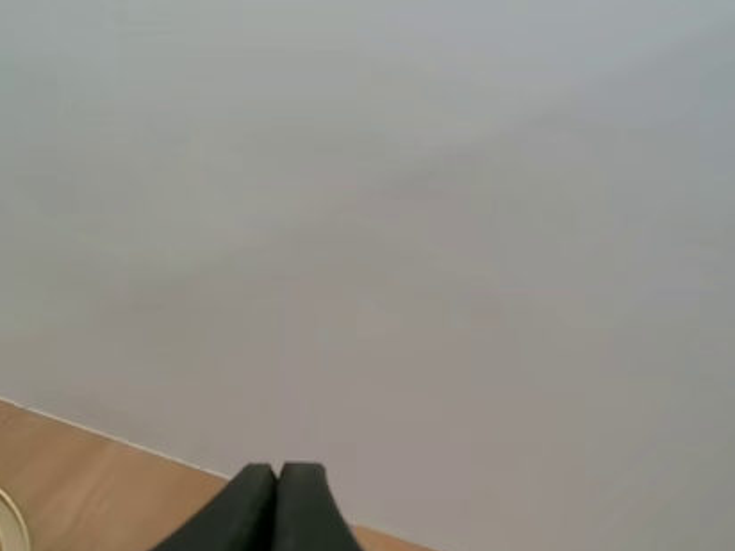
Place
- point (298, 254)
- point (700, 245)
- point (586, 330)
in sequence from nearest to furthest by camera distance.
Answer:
point (700, 245)
point (586, 330)
point (298, 254)

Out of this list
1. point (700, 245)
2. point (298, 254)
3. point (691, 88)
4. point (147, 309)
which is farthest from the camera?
point (147, 309)

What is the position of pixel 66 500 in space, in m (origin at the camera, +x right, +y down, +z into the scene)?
(-0.200, 0.149, 0.449)

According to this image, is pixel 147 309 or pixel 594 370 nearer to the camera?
pixel 594 370

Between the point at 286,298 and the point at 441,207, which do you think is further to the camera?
the point at 286,298

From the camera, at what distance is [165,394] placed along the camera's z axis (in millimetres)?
478

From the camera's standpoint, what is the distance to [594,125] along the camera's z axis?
1.113 ft

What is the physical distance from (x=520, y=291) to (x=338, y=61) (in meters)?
0.16

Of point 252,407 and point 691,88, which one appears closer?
point 691,88

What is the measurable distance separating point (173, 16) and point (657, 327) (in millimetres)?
306

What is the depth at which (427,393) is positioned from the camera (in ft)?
1.39

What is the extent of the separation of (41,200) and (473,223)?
0.895 ft

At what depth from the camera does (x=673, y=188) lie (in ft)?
1.12

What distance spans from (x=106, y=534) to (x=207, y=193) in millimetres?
226

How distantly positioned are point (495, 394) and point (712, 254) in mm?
142

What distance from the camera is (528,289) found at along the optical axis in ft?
1.25

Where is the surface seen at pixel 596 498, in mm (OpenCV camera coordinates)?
(141, 138, 421)

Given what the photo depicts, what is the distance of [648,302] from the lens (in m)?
0.37

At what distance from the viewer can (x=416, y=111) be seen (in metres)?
0.36

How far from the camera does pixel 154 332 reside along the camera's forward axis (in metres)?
0.46

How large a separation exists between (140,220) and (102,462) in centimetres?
18.4

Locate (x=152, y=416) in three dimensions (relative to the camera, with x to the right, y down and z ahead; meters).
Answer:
(-0.154, 0.101, 0.490)

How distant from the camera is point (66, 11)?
0.38 m
